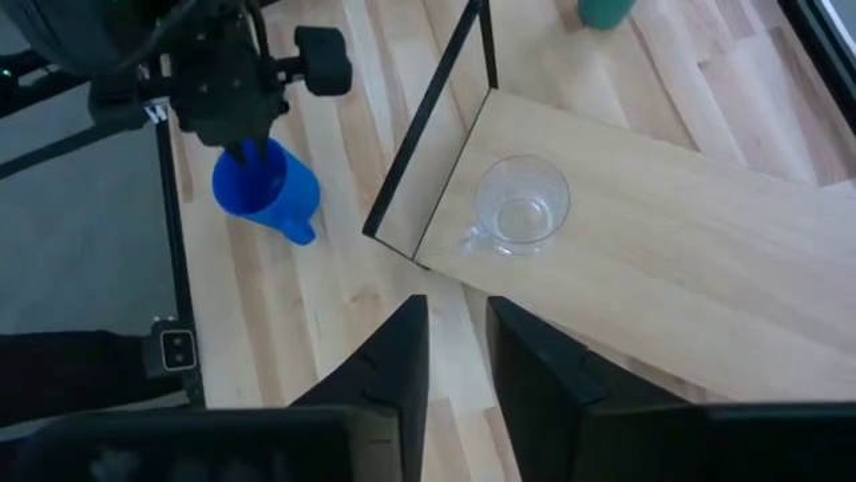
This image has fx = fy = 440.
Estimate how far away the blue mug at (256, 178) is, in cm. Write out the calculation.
Actual span ≈ 11.1 cm
Endpoints: (217, 161), (317, 206)
Span in the image = √((317 - 217)² + (206 - 161)²) = 110 px
Depth = focal length × actual span / span in the image = 440 × 11.1 / 110 = 44.4 cm
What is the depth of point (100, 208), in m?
1.63
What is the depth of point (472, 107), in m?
0.50
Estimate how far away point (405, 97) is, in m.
0.52
